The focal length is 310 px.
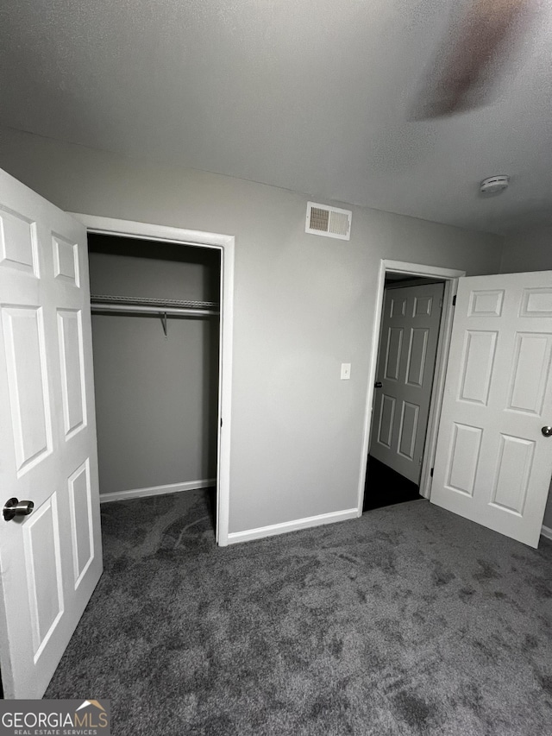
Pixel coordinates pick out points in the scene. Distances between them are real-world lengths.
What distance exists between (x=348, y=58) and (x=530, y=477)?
110 inches

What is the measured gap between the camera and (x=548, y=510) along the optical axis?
2.52 metres

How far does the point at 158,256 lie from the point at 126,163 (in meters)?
0.89

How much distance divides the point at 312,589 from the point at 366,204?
2.53 meters

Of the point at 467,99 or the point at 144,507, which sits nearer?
the point at 467,99

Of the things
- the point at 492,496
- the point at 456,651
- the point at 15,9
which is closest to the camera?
the point at 15,9

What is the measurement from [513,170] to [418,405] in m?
2.05

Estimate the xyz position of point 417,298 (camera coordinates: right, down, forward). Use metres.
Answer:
(1.43, -0.71, 3.18)

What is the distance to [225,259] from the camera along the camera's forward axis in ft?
6.40

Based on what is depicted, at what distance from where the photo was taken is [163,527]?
2377 millimetres

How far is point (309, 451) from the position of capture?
238 cm

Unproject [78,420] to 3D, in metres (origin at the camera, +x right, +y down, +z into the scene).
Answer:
(-1.00, 0.27, 1.59)

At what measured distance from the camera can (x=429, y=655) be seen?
1.52m

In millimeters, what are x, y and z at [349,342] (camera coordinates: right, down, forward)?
(557, -195, 2371)

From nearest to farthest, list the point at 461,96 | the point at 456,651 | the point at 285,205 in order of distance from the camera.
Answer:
the point at 461,96 → the point at 456,651 → the point at 285,205

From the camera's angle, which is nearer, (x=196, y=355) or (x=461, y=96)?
(x=461, y=96)

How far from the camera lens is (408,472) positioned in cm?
327

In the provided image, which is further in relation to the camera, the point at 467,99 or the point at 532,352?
the point at 532,352

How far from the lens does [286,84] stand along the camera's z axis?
1.15 m

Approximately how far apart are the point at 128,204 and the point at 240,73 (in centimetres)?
93

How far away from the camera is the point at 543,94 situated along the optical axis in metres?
1.12

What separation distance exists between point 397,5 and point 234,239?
4.11ft

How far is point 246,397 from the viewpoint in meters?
2.13
